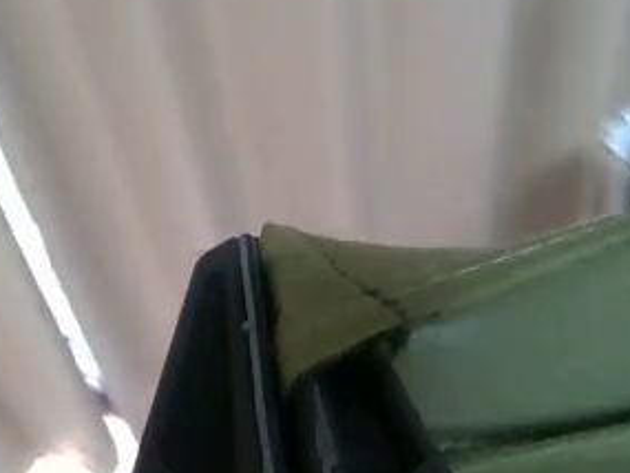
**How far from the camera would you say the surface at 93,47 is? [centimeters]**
Approximately 74.7 centimeters.

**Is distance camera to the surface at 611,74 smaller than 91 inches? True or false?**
true

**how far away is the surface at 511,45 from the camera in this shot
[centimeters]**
Roughly 93.2 centimeters from the viewpoint.

